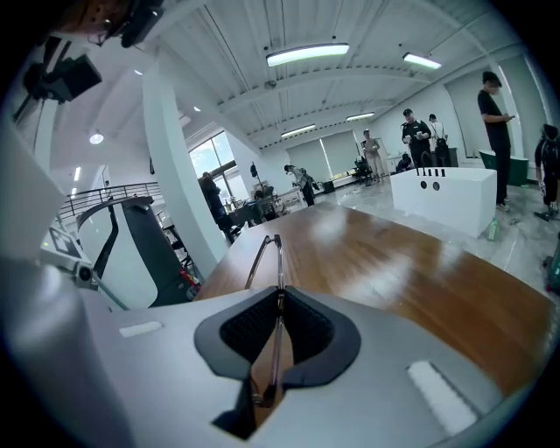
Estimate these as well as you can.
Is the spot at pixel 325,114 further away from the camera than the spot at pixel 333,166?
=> No
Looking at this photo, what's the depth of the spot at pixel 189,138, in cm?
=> The camera's distance to the spot at pixel 189,138 comes out to 497cm.
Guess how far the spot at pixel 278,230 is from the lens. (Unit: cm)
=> Looking through the camera, the spot at pixel 278,230 is about 63cm away.
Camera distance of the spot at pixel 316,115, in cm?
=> The spot at pixel 316,115 is at a depth of 341cm.
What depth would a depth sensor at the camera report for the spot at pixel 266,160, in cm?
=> The camera sees the spot at pixel 266,160 at a depth of 515cm.
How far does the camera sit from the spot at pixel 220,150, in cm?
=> Relative to the camera, the spot at pixel 220,150 sits at a depth of 566cm.
